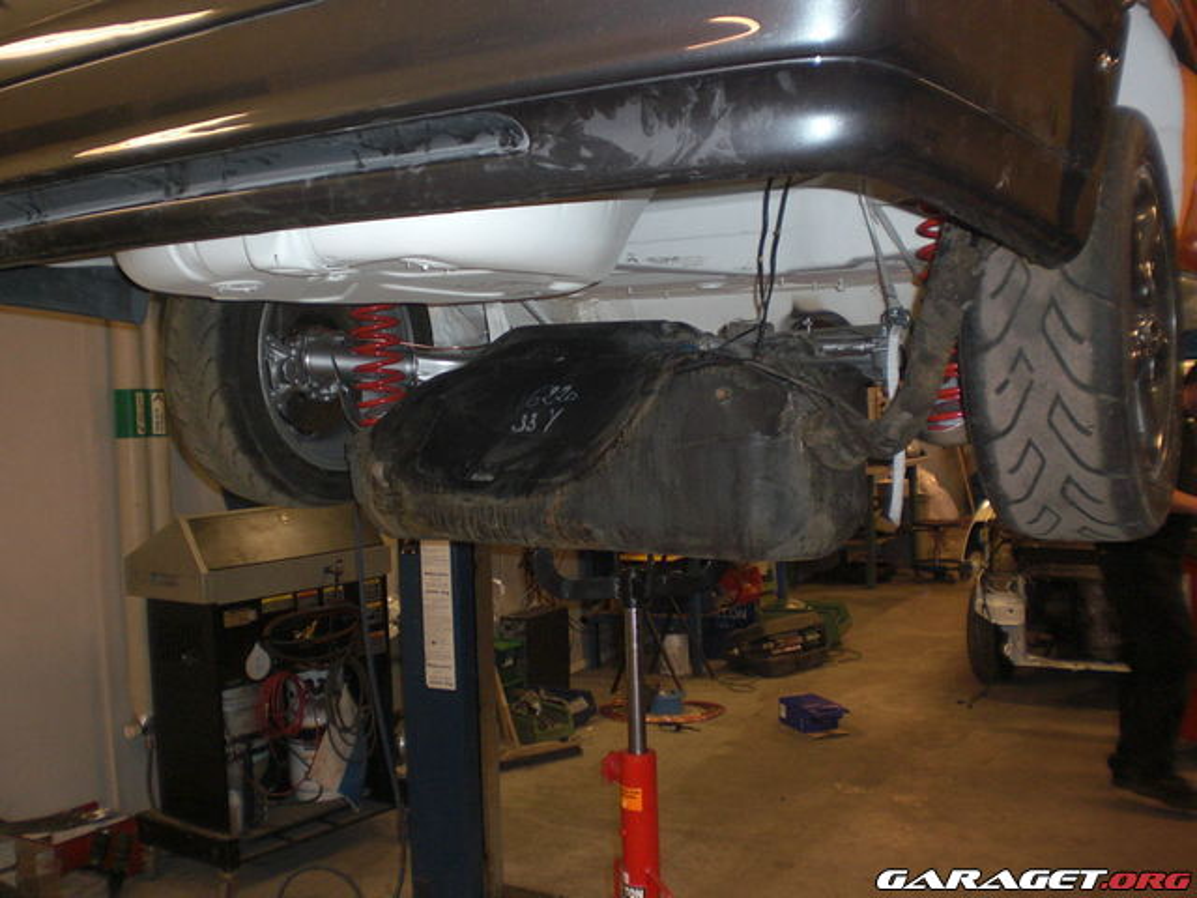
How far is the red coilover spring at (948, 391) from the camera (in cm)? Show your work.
Endpoints: (931, 220), (947, 443)
Real span ≈ 33.2 cm
Apparent span = √((947 - 931)² + (443 - 220)²) = 224 px
Focal length ≈ 1240 px
Distance = focal length · real span / apparent span = 1240 · 33.2 / 224 = 183.8 cm
